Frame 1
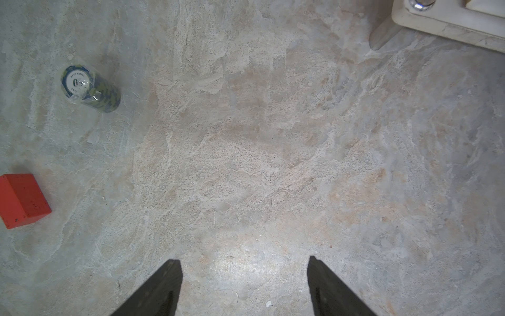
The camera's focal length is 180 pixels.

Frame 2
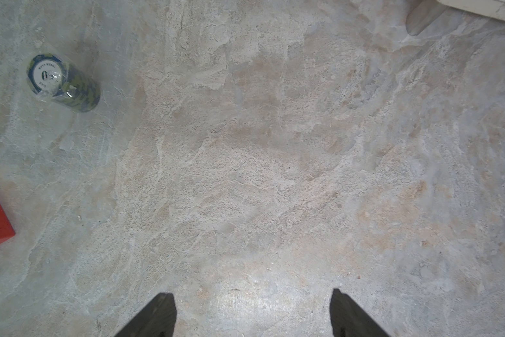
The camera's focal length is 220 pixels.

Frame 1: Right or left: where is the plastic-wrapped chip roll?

Left

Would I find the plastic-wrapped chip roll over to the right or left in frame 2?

Left

